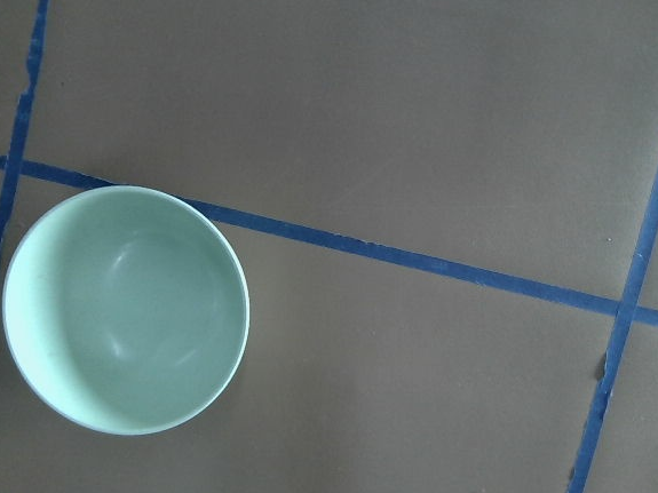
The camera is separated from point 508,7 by 31.9 centimetres.
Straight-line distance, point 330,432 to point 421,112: 21.1 centimetres.
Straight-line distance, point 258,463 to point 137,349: 10.7 centimetres.
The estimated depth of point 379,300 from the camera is 33.5 centimetres.
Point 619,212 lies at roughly 32.3 centimetres from the camera.
